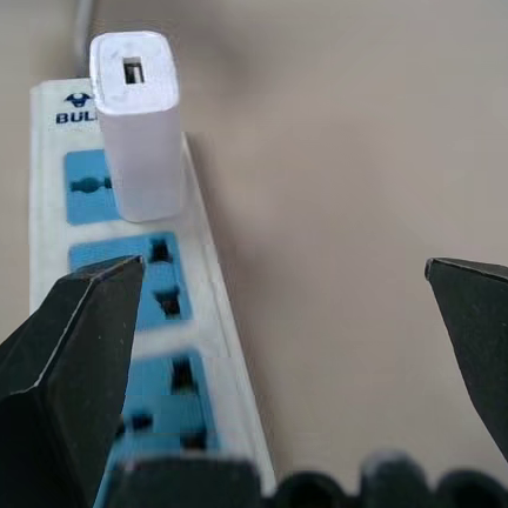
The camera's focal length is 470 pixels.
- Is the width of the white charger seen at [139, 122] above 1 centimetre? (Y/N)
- Y
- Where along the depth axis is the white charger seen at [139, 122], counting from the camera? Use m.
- I'd estimate 0.140 metres.
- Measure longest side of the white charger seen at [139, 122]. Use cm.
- 6.5 centimetres end to end.
